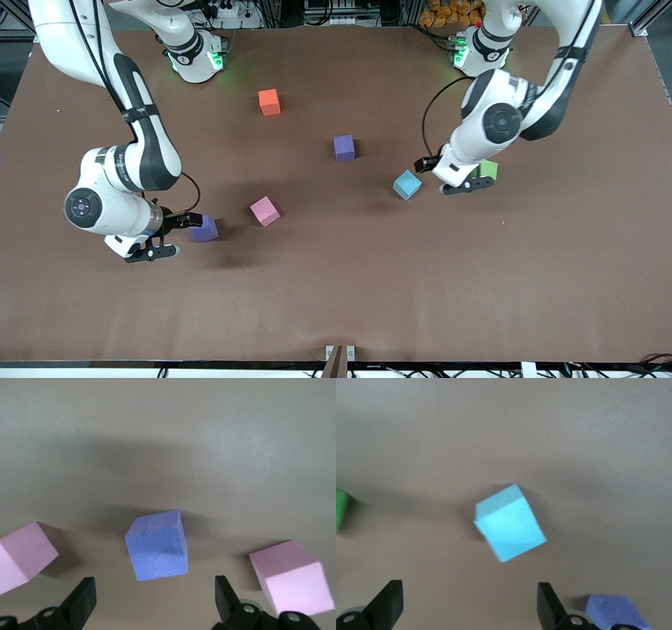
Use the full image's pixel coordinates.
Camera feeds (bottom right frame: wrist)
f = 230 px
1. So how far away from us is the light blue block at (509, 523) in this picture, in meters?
Approximately 0.252 m
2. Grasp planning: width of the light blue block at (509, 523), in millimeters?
Approximately 60 mm
